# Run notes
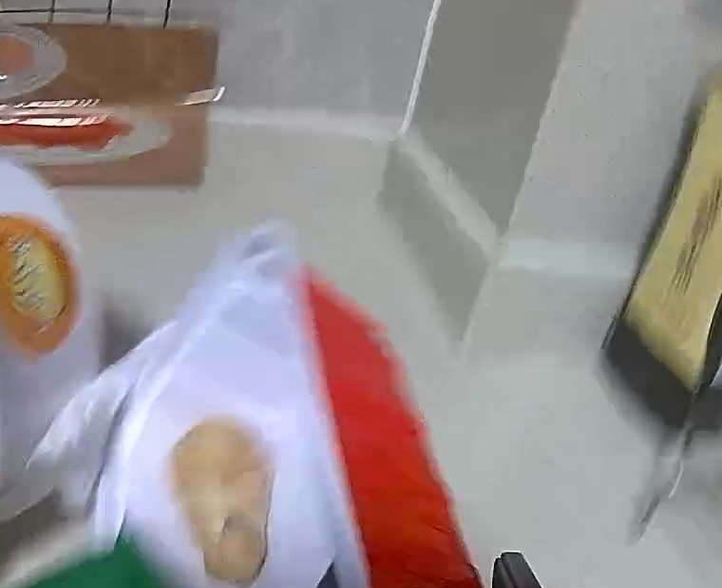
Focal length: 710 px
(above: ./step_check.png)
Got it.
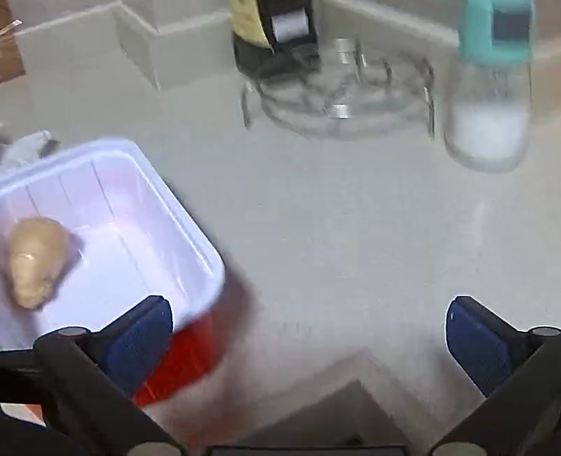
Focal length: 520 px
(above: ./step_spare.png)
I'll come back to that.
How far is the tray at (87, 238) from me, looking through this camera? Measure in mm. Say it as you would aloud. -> Three hundred twenty-two millimetres
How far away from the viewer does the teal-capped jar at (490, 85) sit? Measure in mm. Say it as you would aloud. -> Three hundred eleven millimetres
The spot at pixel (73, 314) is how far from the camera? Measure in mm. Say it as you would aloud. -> Two hundred seventy millimetres
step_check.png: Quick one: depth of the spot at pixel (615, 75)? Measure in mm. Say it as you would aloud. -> Three hundred thirty-two millimetres
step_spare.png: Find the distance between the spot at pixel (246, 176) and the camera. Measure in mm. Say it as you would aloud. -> Three hundred sixty-three millimetres
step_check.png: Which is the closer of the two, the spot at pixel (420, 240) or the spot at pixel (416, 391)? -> The spot at pixel (416, 391)
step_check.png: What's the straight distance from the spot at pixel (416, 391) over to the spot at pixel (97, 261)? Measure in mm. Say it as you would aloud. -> Two hundred six millimetres
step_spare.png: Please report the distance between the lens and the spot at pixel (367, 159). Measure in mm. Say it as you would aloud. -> Three hundred sixty-six millimetres
